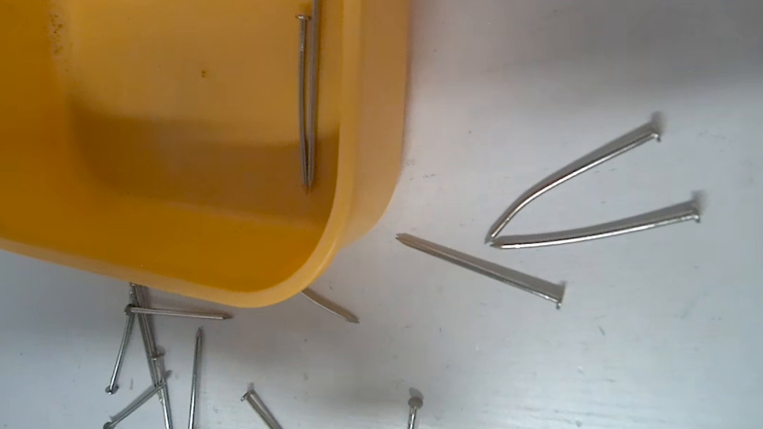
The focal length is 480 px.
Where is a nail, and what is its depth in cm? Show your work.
Position in the image: (553, 291)
Endpoints: (420, 237), (563, 297)
Apparent size = √((563 - 420)² + (297 - 237)²) = 155 px
Real size ≈ 6.4 cm
Depth = focal length × real size / apparent size = 480 × 6.4 / 155 = 19.8 cm
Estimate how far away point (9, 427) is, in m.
0.367
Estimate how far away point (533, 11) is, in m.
0.180
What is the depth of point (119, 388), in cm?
30.8
